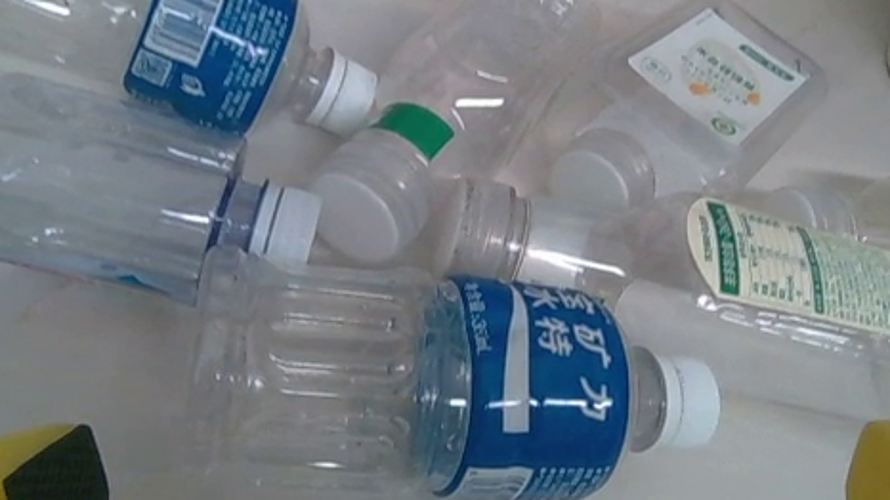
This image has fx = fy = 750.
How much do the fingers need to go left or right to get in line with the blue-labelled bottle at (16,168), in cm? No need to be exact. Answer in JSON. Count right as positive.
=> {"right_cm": -13}
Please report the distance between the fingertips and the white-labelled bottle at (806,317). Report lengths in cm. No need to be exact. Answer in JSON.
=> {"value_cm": 19}
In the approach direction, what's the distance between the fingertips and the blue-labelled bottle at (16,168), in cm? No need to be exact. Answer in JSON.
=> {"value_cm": 12}
